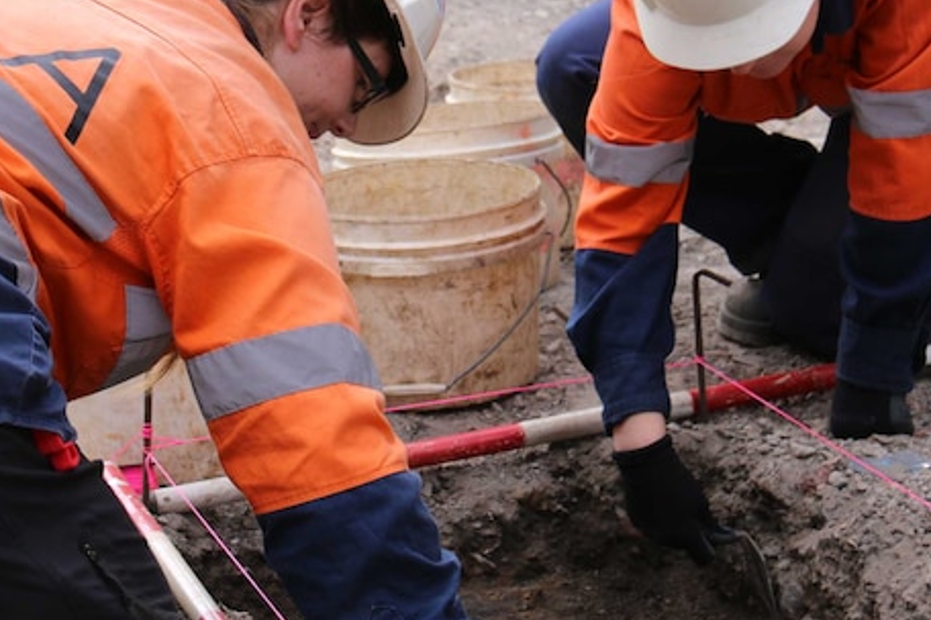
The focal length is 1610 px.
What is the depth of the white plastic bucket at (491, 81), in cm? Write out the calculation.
Edge pixels: (445, 83), (534, 79)
True span ≈ 23.8 cm
Apparent span = sqrt((534 - 445)^2 + (83 - 79)^2) = 89 px
Distance = focal length * true span / apparent span = 1610 * 23.8 / 89 = 430.5 cm
